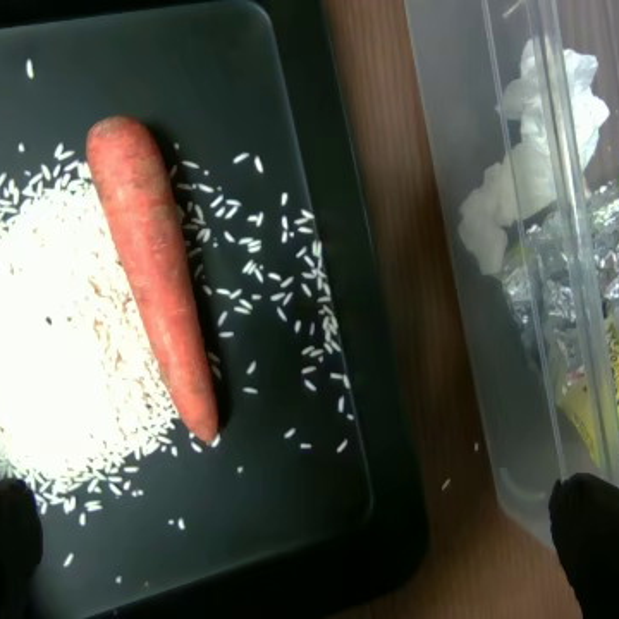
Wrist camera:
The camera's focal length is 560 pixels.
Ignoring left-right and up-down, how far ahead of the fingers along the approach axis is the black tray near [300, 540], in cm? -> Approximately 12.0cm.
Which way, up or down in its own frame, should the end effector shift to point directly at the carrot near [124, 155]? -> Up.
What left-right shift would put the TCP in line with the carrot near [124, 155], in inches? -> 2.5in left.
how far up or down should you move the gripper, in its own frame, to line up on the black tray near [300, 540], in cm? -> 14.4cm down.
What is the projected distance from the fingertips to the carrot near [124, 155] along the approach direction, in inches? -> Approximately 5.9in.
